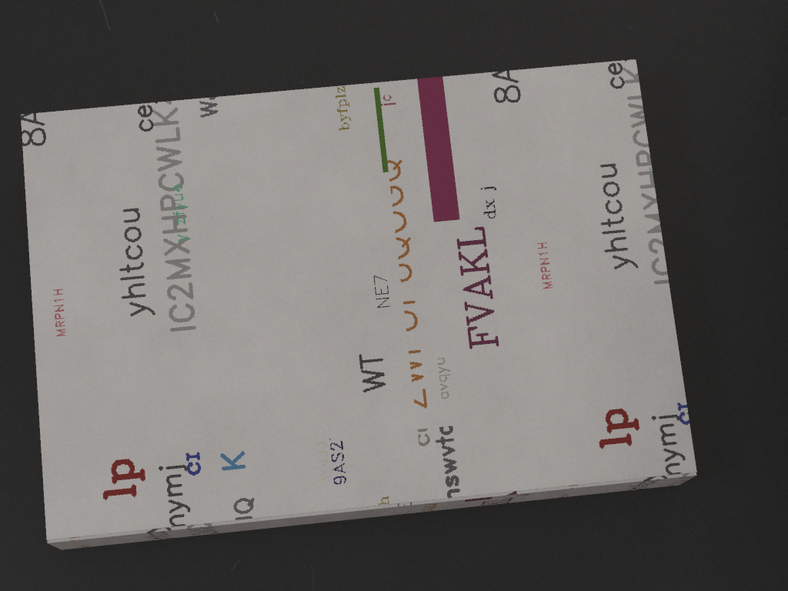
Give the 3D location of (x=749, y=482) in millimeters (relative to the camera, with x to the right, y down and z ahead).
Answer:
(122, 64, 574)

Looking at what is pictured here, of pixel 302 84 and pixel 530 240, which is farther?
pixel 302 84

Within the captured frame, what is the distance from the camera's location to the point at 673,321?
0.56 meters

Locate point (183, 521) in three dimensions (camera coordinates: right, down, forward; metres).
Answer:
(-0.068, 0.073, 0.536)

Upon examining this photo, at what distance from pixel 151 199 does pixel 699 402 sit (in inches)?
7.91

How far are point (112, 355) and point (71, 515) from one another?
5.4cm

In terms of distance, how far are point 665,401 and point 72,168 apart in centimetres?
21.2

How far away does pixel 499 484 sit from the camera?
54.2 cm

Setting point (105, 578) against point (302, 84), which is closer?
point (105, 578)

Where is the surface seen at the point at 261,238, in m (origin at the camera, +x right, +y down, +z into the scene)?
(-0.044, -0.019, 0.558)

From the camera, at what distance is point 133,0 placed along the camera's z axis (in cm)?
60.6

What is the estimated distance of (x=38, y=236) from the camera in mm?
555

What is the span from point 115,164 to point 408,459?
0.14 metres

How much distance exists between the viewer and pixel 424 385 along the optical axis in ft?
1.80

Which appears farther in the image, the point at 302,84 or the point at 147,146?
the point at 302,84

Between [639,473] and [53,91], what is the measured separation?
24.6cm

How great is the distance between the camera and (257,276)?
555 millimetres

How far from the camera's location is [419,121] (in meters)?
0.57

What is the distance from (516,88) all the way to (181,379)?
0.497 feet

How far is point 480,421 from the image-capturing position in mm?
546

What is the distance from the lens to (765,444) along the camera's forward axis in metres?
0.58
